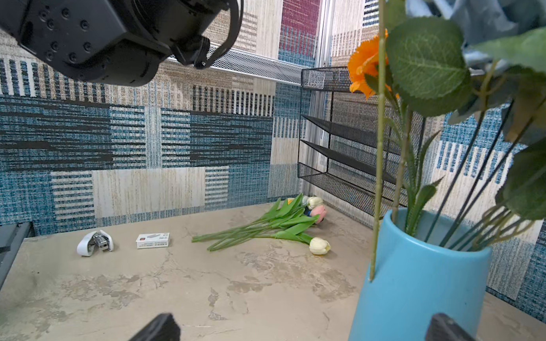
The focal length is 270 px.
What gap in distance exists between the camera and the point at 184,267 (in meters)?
0.50

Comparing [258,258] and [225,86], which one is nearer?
[258,258]

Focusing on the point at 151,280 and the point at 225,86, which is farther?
the point at 225,86

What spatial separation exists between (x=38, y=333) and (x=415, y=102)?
48.3cm

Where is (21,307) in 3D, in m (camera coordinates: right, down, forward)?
(-0.339, 0.176, 0.398)

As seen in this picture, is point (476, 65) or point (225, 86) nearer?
point (476, 65)

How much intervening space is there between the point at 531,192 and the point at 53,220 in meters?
0.82

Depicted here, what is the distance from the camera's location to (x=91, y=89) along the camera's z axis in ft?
2.08

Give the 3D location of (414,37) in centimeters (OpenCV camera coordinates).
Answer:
(7.6, -6.6, 13.7)

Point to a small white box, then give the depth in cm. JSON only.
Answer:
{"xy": [152, 241], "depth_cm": 55.8}

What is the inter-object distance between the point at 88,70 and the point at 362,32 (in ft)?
2.35

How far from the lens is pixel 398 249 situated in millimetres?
168

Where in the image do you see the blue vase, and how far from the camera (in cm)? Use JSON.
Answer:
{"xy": [411, 315], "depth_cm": 16.1}

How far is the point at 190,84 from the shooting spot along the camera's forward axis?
72.3 cm

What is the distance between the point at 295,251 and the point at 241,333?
23.0 cm

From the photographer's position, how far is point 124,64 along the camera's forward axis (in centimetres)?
22.7

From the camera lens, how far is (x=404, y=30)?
14.0 centimetres

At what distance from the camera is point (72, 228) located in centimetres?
67.2

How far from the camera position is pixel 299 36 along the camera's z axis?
2.750ft
